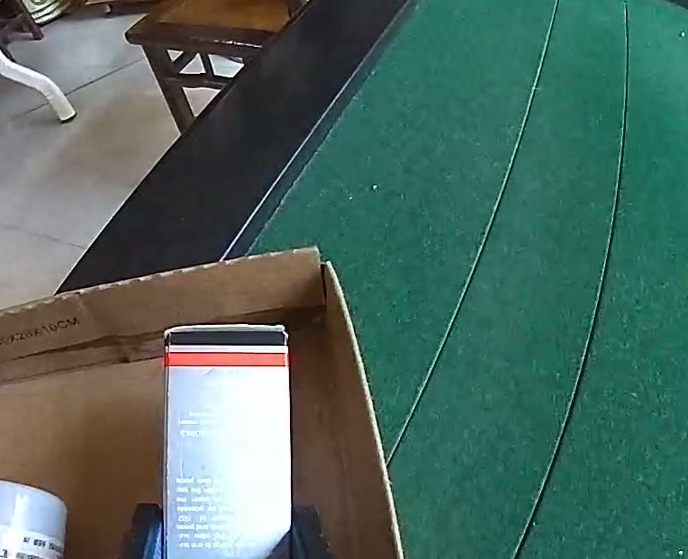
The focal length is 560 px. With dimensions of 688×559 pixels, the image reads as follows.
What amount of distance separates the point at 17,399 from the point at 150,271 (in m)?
0.07

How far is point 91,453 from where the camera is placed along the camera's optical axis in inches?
6.15

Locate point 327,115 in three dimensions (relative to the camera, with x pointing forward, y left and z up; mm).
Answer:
(259, 5, 79)

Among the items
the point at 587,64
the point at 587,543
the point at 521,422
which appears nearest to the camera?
the point at 587,543

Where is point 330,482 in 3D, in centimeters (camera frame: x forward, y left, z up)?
(14.8, 0.2, -5.7)

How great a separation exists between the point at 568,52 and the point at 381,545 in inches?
11.25

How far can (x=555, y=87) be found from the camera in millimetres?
266

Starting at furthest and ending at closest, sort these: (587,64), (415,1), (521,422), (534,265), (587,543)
1. (415,1)
2. (587,64)
3. (534,265)
4. (521,422)
5. (587,543)

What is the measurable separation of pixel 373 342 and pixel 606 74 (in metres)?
0.22

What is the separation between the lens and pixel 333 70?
284mm

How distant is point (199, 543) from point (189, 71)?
44.04 inches

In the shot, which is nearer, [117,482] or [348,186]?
[117,482]

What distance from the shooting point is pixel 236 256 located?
213 mm

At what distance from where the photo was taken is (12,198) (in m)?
1.47

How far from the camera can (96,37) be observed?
2.03 metres

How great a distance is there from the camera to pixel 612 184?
224mm

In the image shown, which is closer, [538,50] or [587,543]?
[587,543]

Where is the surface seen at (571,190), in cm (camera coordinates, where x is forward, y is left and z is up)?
(22.3, -9.9, 4.1)

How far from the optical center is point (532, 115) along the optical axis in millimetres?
253

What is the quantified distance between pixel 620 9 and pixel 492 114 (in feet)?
0.60

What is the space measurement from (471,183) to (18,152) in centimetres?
183.5

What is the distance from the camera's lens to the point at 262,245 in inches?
8.66

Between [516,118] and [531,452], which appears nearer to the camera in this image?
[531,452]
